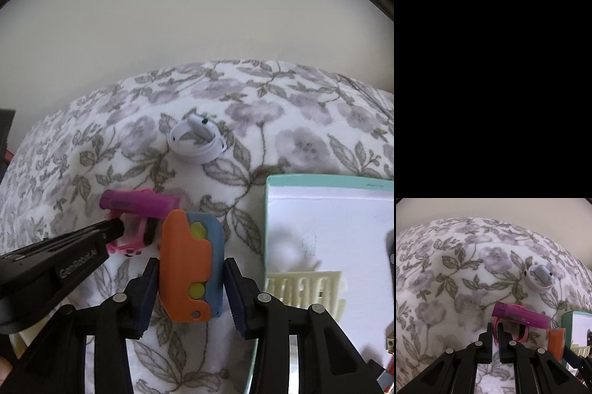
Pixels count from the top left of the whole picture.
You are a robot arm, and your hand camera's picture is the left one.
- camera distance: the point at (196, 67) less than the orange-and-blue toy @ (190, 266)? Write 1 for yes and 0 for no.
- 0
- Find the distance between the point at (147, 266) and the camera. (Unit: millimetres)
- ~101 mm.
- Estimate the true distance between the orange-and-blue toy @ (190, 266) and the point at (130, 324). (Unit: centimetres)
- ~4.9 cm.
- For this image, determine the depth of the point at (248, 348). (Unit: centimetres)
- ~10.7 cm.
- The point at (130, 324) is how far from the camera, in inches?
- ~2.3 in.
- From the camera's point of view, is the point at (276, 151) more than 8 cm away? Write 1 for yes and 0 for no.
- 1
